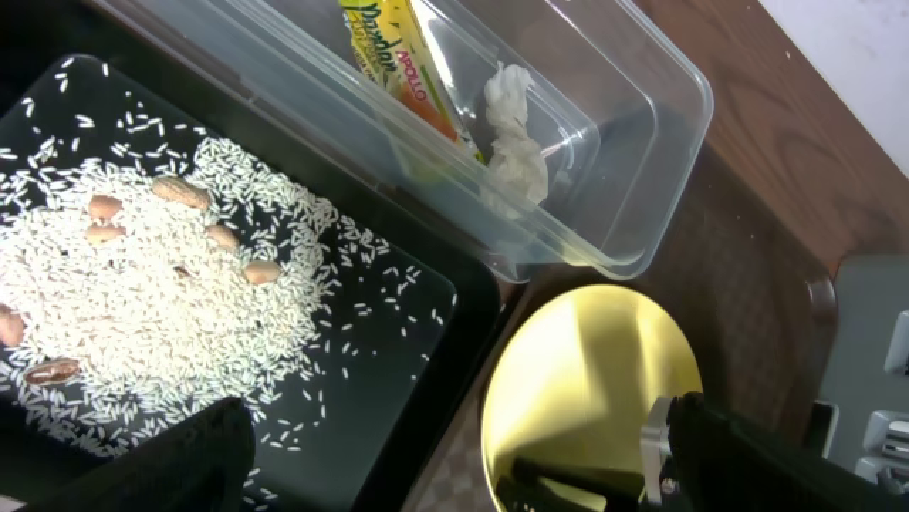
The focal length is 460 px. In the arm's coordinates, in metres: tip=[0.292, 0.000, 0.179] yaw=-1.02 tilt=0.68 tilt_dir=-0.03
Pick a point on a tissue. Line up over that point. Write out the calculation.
Tissue: at (519, 135)
Spot straight below the gripper: (323, 343)
Error right in the picture ≈ 0.111 m
Error up in the picture ≈ 0.130 m
Picture right, in the arm's axes = (cos(yaw), sin(yaw)) = (cos(-1.02), sin(-1.02)) = (0.523, -0.852)
Picture up, in the arm's axes = (-sin(yaw), cos(yaw)) = (0.852, 0.523)
Move = error right × picture right + error up × picture up = 0.111 × (0.523, -0.852) + 0.130 × (0.852, 0.523) = (0.169, -0.027) m
New position = tip + move = (0.292, 0.000) + (0.169, -0.027) = (0.461, -0.027) m
Length of the move = √(0.169² + (-0.027)²) = 0.171 m
Lined up before the move (within 0.02 m)? 0.171 ≥ 0.02, so no
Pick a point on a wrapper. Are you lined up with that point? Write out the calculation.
Wrapper: at (398, 57)
Spot straight below the gripper: (323, 343)
Error right in the picture ≈ 0.036 m
Error up in the picture ≈ 0.174 m
Picture right, in the arm's axes = (cos(yaw), sin(yaw)) = (cos(-1.02), sin(-1.02)) = (0.523, -0.852)
Picture up, in the arm's axes = (-sin(yaw), cos(yaw)) = (0.852, 0.523)
Move = error right × picture right + error up × picture up = 0.036 × (0.523, -0.852) + 0.174 × (0.852, 0.523) = (0.167, 0.060) m
New position = tip + move = (0.292, 0.000) + (0.167, 0.060) = (0.459, 0.060) m
Length of the move = √(0.167² + 0.060²) = 0.177 m
Lined up (within 0.02 m)? 0.177 ≥ 0.02, so no
